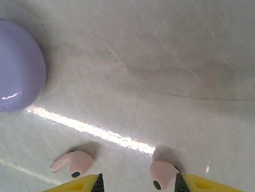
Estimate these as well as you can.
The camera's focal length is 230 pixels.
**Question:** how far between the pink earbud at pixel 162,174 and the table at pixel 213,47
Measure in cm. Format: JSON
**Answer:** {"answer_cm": 7.1}

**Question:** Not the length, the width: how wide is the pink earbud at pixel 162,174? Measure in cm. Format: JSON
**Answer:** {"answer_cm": 1.6}

